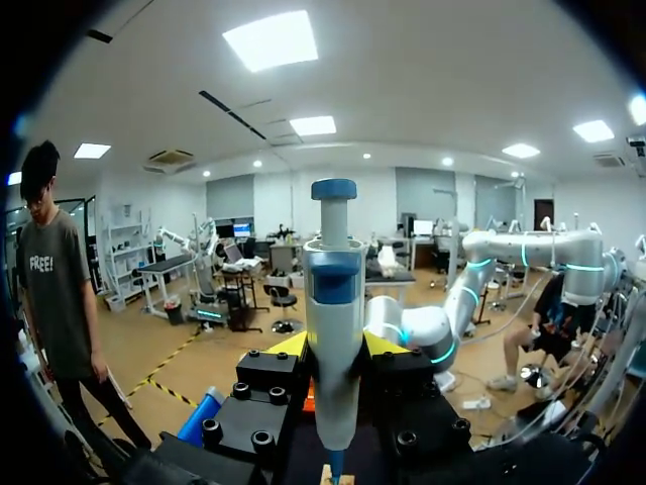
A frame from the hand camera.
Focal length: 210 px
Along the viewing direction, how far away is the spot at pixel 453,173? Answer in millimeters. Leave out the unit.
4896
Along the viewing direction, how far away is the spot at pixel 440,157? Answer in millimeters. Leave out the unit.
3729
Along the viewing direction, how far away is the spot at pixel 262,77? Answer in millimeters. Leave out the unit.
1374
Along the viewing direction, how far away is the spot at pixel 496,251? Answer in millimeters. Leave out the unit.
524
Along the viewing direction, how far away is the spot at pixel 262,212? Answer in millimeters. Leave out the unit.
5411
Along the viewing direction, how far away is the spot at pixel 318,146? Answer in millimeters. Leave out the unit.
3438
